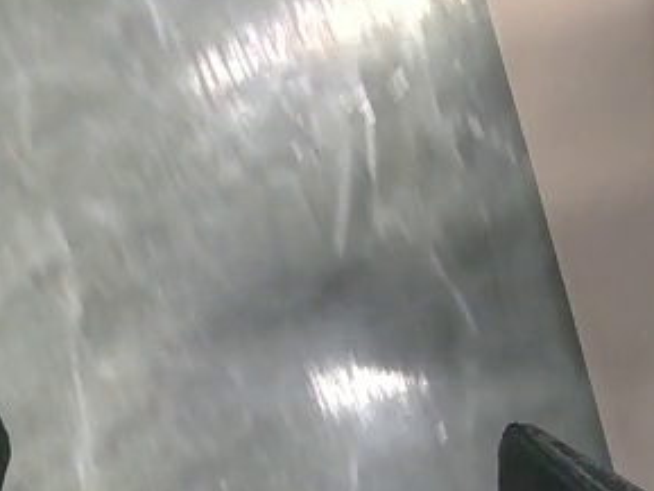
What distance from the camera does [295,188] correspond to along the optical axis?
19.7 centimetres

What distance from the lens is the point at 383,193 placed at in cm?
19.3

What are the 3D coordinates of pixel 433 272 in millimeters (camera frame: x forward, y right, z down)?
(195, 23, 6)

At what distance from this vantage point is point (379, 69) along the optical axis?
18.9 cm

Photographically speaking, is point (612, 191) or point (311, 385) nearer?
point (612, 191)

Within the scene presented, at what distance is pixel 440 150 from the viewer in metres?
0.190

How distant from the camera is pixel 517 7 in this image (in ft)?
0.596

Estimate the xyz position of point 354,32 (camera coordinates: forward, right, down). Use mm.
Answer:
(188, 5, -43)

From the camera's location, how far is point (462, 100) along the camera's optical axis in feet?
0.613

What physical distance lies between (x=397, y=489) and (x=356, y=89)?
0.303 ft

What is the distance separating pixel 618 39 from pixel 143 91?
0.099m

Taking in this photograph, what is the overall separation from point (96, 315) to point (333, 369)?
5.9 centimetres

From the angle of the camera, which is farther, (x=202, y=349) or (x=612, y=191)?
(x=202, y=349)

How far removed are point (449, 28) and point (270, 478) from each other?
11.1cm

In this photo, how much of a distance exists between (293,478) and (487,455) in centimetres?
4.7

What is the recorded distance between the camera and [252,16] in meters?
0.191

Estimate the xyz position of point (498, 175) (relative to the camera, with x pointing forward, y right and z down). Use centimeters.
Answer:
(18.8, 3.6, -1.4)

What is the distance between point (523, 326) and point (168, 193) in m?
0.084

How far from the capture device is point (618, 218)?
186 mm

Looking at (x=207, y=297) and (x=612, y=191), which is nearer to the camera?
(x=612, y=191)

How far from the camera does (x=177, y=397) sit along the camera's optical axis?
21.2cm
